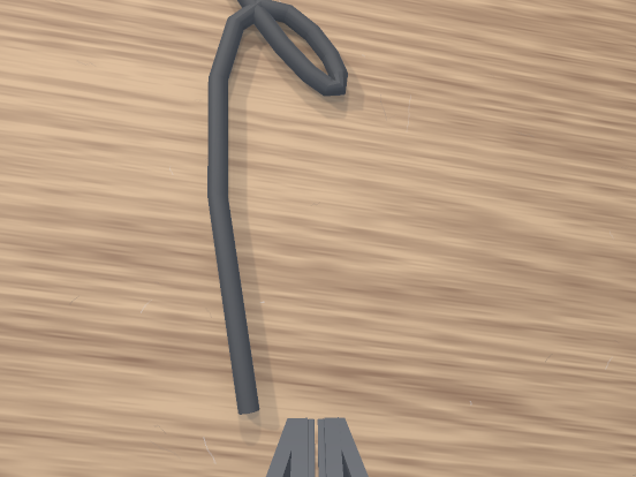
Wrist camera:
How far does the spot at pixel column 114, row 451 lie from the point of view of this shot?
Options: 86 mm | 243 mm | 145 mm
145 mm
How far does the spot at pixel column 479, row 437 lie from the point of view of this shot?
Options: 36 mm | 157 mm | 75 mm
157 mm
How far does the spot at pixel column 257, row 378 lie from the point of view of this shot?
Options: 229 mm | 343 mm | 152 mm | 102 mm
152 mm
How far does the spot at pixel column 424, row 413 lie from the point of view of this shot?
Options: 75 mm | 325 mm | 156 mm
156 mm
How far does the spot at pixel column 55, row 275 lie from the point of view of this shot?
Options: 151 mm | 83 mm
151 mm
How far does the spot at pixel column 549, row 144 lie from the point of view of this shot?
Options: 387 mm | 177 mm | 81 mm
177 mm
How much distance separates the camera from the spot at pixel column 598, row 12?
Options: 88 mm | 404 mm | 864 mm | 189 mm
189 mm
